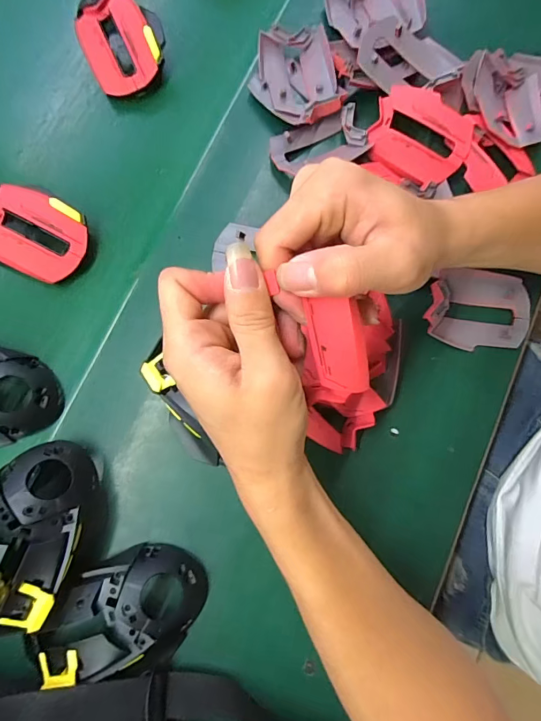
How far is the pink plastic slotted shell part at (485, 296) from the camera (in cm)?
31.7
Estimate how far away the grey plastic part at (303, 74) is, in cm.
35.6
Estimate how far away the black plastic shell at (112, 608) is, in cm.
27.1
